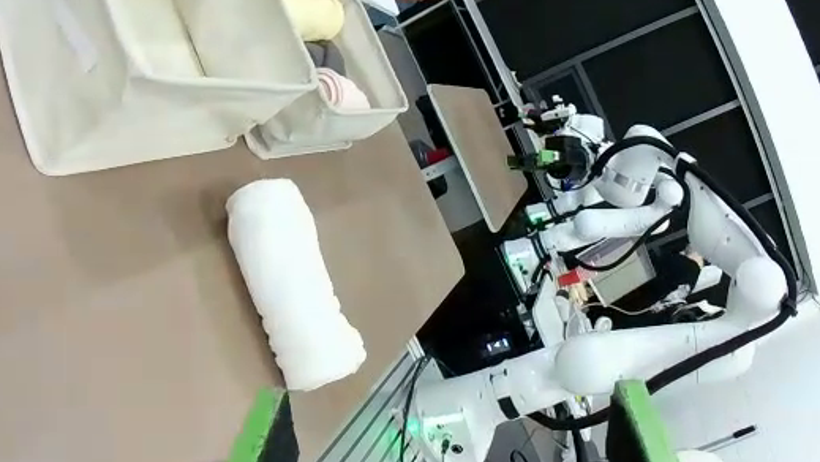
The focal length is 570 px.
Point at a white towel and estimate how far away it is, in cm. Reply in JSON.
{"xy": [294, 280], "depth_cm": 51.9}
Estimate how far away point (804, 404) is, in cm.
262.1
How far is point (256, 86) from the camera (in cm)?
44.9
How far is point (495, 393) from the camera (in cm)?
101.2
